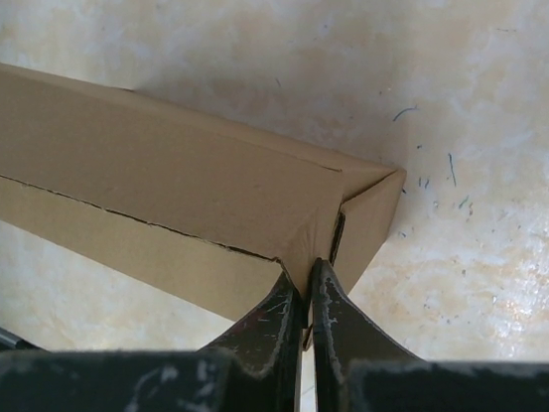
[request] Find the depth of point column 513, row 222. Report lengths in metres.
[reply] Close to 0.292 m.
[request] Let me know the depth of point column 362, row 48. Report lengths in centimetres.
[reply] Depth: 31.5 cm.
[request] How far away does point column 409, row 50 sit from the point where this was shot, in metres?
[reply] It's 0.302 m away.
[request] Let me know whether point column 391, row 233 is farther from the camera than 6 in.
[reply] yes
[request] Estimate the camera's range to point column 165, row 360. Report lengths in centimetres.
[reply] Close to 3.4 cm.
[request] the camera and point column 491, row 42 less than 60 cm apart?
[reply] yes
